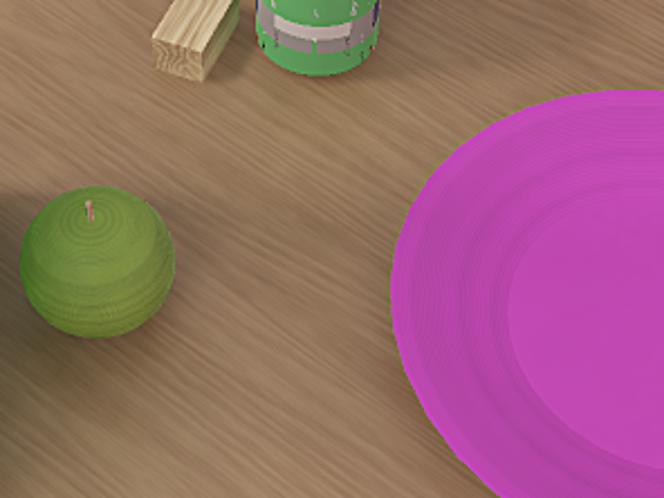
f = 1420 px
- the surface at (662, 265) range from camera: 62.7 cm.
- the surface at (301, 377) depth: 59.2 cm.
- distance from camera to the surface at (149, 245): 56.8 cm.
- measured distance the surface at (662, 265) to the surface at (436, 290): 10.5 cm.
